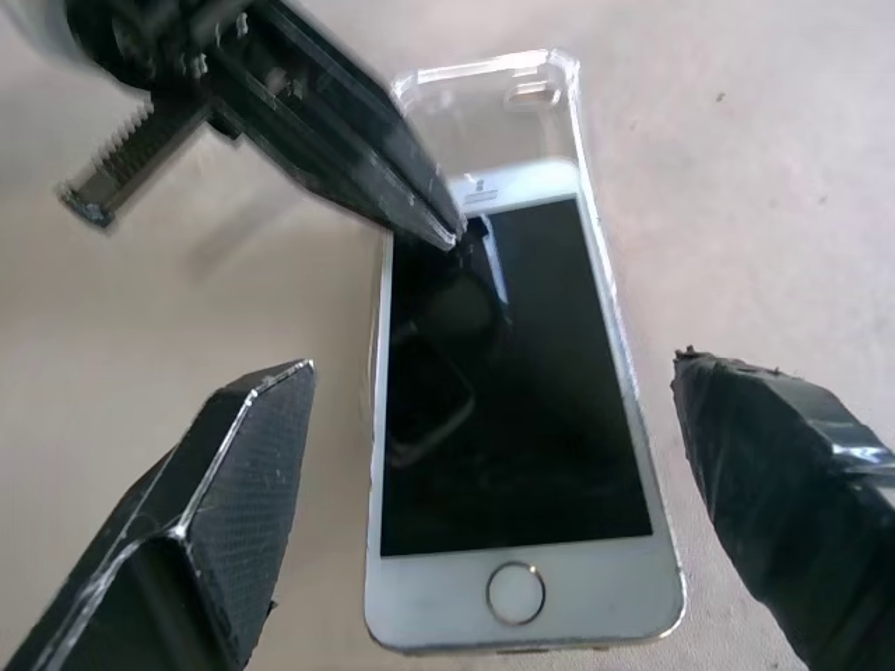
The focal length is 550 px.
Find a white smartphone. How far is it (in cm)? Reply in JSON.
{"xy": [520, 534], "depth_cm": 10.0}
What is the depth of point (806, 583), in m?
0.07
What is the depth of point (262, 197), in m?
0.18
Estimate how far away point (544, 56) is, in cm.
18.3
